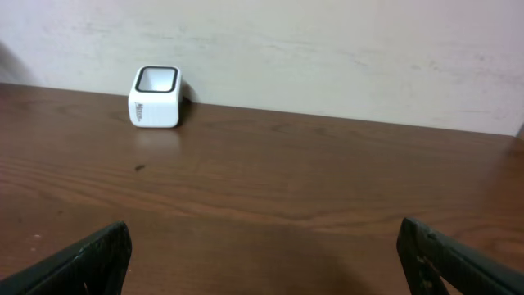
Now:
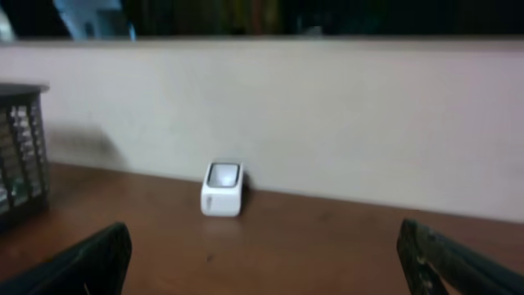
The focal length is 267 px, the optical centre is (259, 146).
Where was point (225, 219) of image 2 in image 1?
[160, 130]
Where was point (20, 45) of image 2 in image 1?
out of view
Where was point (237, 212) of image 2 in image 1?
[175, 122]
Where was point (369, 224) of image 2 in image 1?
[323, 133]
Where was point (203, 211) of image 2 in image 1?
[132, 121]
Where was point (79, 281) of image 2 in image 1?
on the gripper
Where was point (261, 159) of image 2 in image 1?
[204, 66]
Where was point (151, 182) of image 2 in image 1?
[67, 97]
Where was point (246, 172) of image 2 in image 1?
[184, 82]
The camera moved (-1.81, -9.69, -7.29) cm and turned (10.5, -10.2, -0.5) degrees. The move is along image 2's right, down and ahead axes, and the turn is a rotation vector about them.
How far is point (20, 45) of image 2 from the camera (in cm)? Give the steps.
Match in image 1: out of view, so can't triangulate
Estimated depth ~ 74.8 cm
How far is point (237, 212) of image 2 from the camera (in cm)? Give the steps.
Match in image 1: (175, 122)
Lens distortion: small
Corrected for the turn = (175, 122) rotated by (-10.5, 10.2, 0.5) degrees = (225, 171)
Parallax in y = 171 - 212 = -41 px
Pixels from centre = 171 - 146 = 25 px
Depth = (focal length * move down - pixels from centre * move ahead) / parallax = (267 * (-9.69) - 25 * (-7.29)) / (-41) = (-2587.23 - (-182.25)) / (-41) = -2404.98 / (-41) = 58.7 cm
